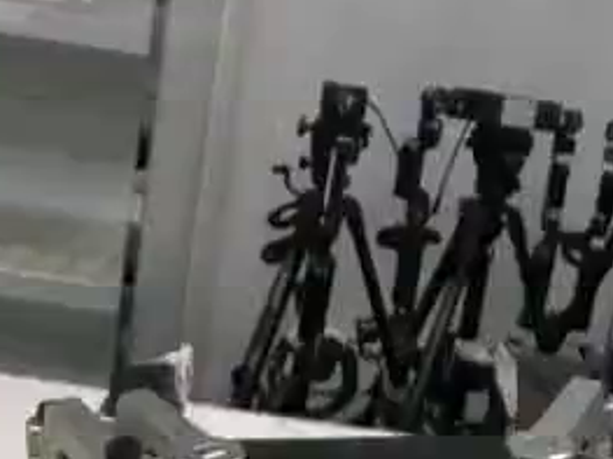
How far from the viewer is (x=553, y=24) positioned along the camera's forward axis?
1.60 metres

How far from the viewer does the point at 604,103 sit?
1.63 meters

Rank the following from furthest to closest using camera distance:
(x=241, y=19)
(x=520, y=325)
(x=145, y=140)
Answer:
(x=241, y=19) > (x=520, y=325) > (x=145, y=140)

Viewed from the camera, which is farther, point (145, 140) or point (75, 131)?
point (75, 131)

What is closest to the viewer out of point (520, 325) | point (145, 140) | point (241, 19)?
point (145, 140)

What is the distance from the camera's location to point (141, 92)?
1397 mm

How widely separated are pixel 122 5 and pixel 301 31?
0.37 metres

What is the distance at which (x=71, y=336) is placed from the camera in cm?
145.0

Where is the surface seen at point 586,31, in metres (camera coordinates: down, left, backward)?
(-0.419, -0.592, -1.602)

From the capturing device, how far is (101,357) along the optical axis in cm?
145.6

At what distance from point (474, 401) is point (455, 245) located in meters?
0.27

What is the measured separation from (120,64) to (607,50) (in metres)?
1.00

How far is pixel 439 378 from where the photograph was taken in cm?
125.2

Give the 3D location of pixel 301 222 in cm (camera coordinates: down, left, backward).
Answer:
(-1.1, 0.7, -118.2)

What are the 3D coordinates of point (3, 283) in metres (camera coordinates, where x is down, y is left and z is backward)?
(0.073, 0.415, -1.073)

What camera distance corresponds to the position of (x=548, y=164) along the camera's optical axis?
1440mm

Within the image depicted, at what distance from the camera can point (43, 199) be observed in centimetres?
143.4

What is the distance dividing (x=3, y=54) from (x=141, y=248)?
24.49 inches

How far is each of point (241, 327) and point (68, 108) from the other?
0.57 metres

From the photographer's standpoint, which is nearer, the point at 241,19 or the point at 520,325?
the point at 520,325

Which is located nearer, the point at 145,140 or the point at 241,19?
the point at 145,140

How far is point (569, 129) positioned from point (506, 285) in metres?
0.29

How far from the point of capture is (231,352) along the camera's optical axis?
5.397 ft
